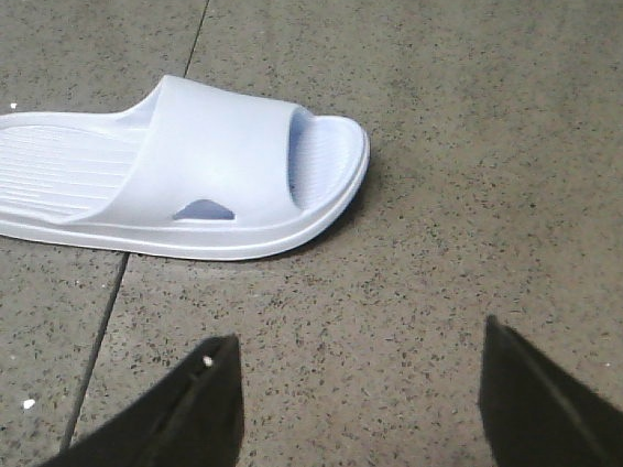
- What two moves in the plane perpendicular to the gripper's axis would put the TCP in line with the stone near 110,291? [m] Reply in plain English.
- To center the stone near 110,291 on the tool axis, the gripper moves 0.131 m left and 0.065 m down.
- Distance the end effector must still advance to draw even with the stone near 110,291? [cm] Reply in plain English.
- The forward distance from the fingertips along the gripper's pointing direction to the stone near 110,291 is 16.0 cm.
